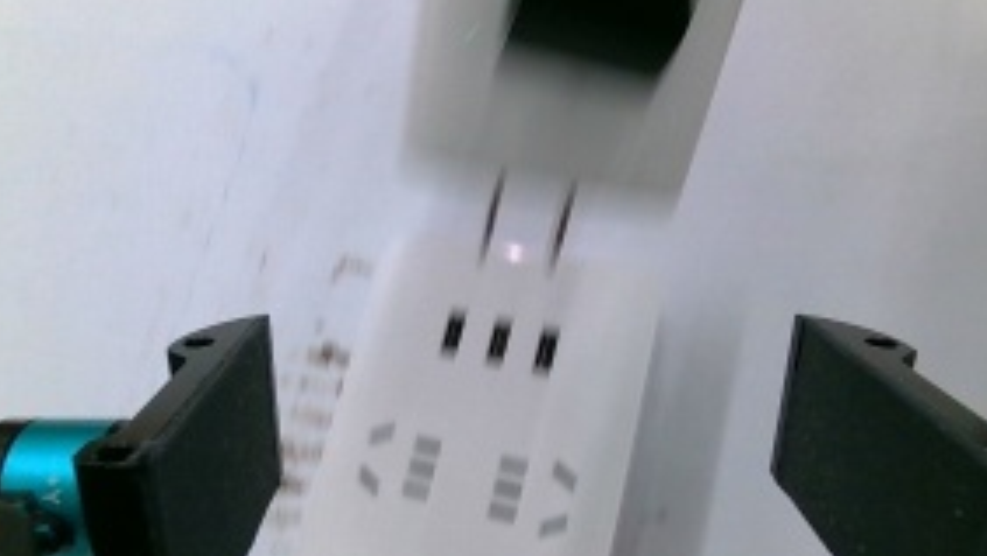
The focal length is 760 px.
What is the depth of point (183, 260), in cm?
28.6
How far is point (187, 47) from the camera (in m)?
0.316
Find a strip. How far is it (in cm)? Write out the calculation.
Pixel: (463, 529)
Opposite edges: (321, 475), (609, 536)
Span in the image = sqrt((609 - 321)**2 + (536 - 475)**2) = 294 px
Physical span ~ 8.3 cm
Distance from the camera = focal length * physical span / span in the image = 760 * 8.3 / 294 = 21.5 cm
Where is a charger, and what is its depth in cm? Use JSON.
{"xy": [579, 57], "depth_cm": 10.6}
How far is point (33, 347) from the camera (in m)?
0.289
